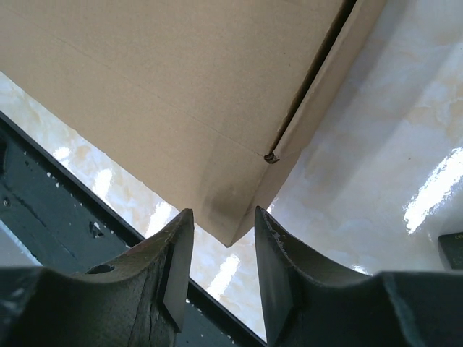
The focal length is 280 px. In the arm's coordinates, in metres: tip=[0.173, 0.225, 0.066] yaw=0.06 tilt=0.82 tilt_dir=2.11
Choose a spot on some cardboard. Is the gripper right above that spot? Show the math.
Cardboard: at (185, 90)
Spot straight below the gripper: (224, 214)
Gap right in the picture ≈ -0.018 m
Gap up in the picture ≈ 0.063 m
Picture right, in the arm's axes = (cos(yaw), sin(yaw)) = (cos(0.06), sin(0.06)) = (0.998, 0.060)
Picture up, in the arm's axes = (-sin(yaw), cos(yaw)) = (-0.060, 0.998)
Move = gap right × picture right + gap up × picture up = -0.018 × (0.998, 0.060) + 0.063 × (-0.060, 0.998) = (-0.022, 0.062) m
Goal = tip + move = (0.173, 0.225) + (-0.022, 0.062) = (0.151, 0.287) m
Length of the move = √((-0.022)² + 0.062²) = 0.066 m
Lined up (within 0.02 m)? 0.066 ≥ 0.02, so no
